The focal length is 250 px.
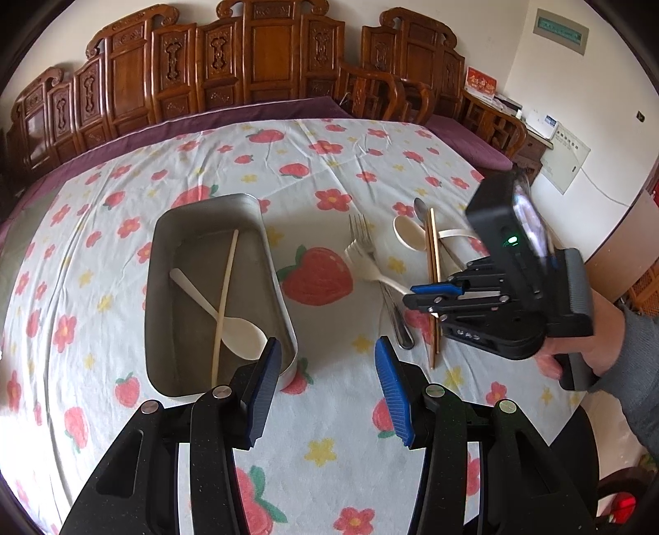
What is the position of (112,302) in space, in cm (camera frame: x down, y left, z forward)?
(2.6, 26.0, 22.1)

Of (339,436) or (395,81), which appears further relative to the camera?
(395,81)

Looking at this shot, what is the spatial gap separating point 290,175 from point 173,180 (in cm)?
21.1

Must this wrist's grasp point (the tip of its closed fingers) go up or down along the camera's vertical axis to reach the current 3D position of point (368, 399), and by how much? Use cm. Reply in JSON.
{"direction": "down", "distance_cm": 7.2}

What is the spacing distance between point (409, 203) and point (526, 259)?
0.956ft

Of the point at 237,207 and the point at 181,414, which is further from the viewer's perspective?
the point at 237,207

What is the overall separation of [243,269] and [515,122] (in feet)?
4.705

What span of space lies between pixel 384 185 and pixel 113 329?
1.463 feet

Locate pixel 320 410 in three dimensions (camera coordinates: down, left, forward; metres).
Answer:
(0.112, 0.007, 0.198)

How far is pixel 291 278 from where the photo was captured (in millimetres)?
272

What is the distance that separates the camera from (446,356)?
0.238 m

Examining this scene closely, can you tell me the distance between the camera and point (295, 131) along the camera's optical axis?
0.495 metres

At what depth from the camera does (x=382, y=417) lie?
19.9 centimetres

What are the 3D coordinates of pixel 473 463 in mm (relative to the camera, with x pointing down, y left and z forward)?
(182, -143, 170)

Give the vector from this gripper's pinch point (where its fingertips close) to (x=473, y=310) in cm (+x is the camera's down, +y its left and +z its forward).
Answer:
(-1.1, -11.2, 4.3)

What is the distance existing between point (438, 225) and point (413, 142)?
33.0 cm

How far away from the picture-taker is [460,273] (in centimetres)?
22.4

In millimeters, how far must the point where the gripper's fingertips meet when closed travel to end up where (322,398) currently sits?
100

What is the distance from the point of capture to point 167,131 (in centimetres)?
72.3

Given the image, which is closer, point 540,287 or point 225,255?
point 540,287

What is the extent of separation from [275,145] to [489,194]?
0.441 m

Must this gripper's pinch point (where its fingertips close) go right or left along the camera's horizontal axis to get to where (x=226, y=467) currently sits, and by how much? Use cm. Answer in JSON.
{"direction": "left", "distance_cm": 2.5}

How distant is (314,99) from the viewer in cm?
97.0

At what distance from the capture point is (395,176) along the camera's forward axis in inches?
16.69

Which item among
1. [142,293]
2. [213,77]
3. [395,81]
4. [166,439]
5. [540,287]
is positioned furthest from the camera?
[213,77]

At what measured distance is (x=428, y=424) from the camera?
0.066 meters

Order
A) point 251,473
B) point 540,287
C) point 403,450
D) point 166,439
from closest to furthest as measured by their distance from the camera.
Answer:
point 166,439
point 540,287
point 251,473
point 403,450
